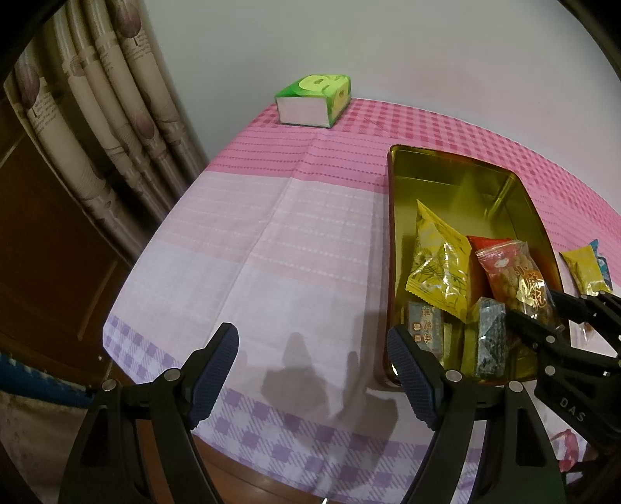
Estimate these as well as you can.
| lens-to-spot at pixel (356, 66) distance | 37 cm |
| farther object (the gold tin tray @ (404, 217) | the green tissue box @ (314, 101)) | the green tissue box |
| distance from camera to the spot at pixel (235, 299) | 21 cm |
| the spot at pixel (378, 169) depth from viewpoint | 29 cm |
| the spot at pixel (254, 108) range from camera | 53 cm |
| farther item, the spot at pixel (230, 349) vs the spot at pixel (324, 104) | the spot at pixel (324, 104) |
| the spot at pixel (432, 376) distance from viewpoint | 7 cm |
